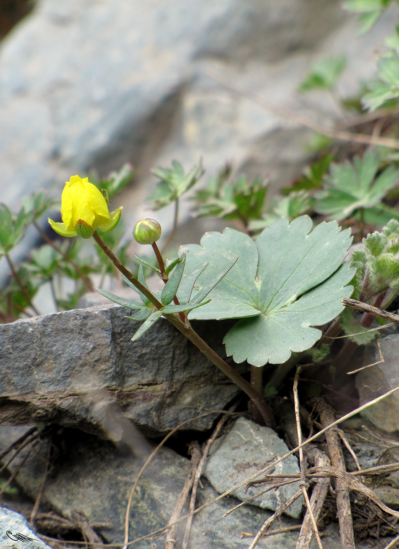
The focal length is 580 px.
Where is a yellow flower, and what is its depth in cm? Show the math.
Location: (84, 210)
Edges: (62, 193), (111, 230)
Size in the image = √((111 - 62)² + (230 - 193)²) = 61 px
Physical size ≈ 1.3 cm
Distance = focal length · physical size / size in the image = 580 · 1.3 / 61 = 12.4 cm
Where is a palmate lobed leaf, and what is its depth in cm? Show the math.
Location: (274, 286)
Edges: (189, 318), (347, 250)
Size in the image = √((347 - 189)² + (318 - 250)²) = 172 px
Physical size ≈ 4.3 cm
Distance = focal length · physical size / size in the image = 580 · 4.3 / 172 = 14.5 cm
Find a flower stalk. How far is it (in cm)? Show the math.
Location: (194, 339)
Edges: (93, 235), (275, 423)
Size in the image = √((275 - 93)² + (423 - 235)²) = 262 px
Physical size ≈ 6.1 cm
Distance = focal length · physical size / size in the image = 580 · 6.1 / 262 = 13.5 cm
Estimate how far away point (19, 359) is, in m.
0.151
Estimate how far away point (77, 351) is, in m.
0.151
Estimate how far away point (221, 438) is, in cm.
15.7
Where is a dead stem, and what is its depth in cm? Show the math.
Location: (43, 483)
Edges: (32, 523), (50, 439)
Size in the image = √((50 - 32)² + (523 - 439)²) = 86 px
Physical size ≈ 2.4 cm
Distance = focal length · physical size / size in the image = 580 · 2.4 / 86 = 16.2 cm
